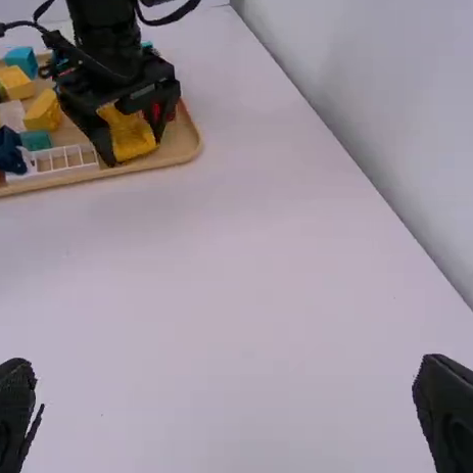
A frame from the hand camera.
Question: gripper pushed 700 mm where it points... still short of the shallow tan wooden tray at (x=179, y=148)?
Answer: No.

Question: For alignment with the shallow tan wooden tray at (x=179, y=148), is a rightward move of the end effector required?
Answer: No.

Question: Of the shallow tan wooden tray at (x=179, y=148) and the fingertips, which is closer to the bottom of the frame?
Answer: The fingertips.

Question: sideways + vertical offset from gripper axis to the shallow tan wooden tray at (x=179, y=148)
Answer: Left by 58 mm, down by 48 mm.

